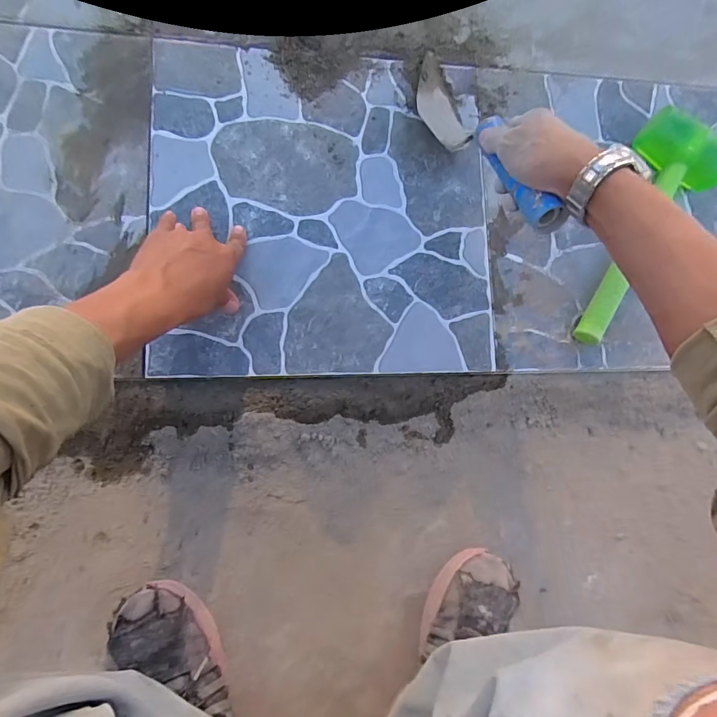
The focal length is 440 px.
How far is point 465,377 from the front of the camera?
0.536m

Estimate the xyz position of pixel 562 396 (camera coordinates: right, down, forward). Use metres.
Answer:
(0.259, 0.048, 0.560)

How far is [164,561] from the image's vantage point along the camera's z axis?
1.607ft

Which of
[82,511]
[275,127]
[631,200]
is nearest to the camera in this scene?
[631,200]

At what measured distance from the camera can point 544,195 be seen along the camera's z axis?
1.272 feet

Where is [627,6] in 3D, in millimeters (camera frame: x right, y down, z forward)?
(380, -498, 624)

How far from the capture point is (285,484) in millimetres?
514

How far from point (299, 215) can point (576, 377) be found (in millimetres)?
397

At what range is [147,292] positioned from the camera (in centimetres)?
34.6

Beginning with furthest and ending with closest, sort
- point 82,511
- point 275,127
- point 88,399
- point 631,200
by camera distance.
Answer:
point 275,127, point 82,511, point 631,200, point 88,399

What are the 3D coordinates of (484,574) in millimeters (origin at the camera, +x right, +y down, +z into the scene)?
(142, 244, 499)

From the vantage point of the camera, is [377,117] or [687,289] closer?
[687,289]

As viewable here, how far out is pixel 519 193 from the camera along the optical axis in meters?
0.410

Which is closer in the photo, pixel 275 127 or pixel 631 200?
pixel 631 200

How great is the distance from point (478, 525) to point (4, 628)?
52.9cm

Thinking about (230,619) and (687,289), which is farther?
(230,619)

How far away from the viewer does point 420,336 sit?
0.531 meters

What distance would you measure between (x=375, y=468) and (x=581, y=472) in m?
0.271

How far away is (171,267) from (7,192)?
26.6 cm

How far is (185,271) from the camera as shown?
15.19 inches

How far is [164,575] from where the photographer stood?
0.488 metres

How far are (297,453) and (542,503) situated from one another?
0.314 metres

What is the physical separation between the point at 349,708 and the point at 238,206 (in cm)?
58.7
